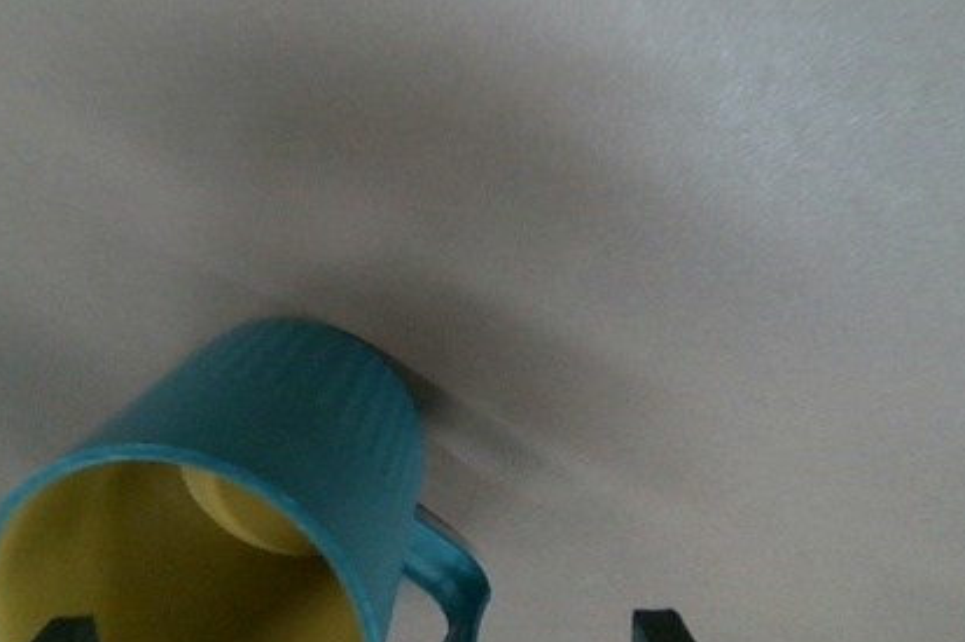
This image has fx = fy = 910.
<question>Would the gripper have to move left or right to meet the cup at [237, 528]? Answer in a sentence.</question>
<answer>Relative to the gripper, the cup at [237, 528] is on the left.</answer>
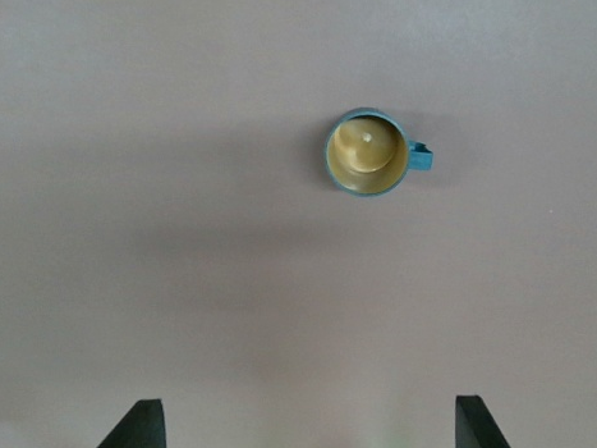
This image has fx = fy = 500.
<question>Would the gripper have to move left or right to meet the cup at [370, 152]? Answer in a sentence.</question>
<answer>Relative to the gripper, the cup at [370, 152] is on the right.</answer>
